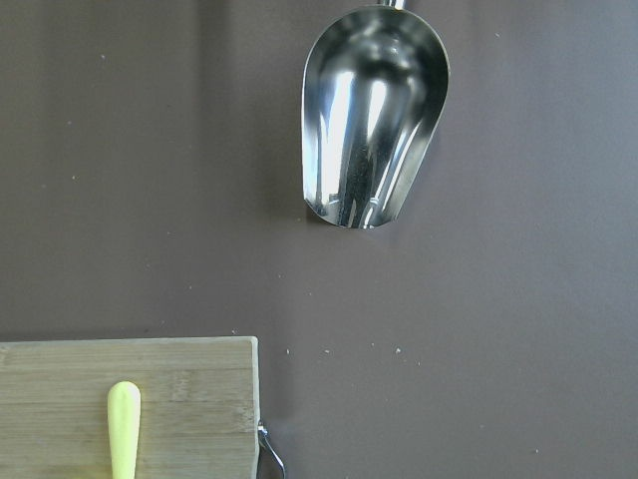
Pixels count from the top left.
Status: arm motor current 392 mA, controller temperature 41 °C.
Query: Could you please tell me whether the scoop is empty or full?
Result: It's empty.
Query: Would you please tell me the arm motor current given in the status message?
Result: 392 mA.
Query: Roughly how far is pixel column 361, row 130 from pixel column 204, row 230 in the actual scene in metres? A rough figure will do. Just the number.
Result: 0.14
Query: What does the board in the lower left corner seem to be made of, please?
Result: Wood or bamboo.
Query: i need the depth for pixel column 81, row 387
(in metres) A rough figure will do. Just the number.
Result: 0.33
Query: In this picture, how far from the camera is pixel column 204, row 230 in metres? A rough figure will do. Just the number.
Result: 0.35
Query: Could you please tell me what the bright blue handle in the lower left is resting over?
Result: The handle is pale yellow-green, not blue; it's over the board.
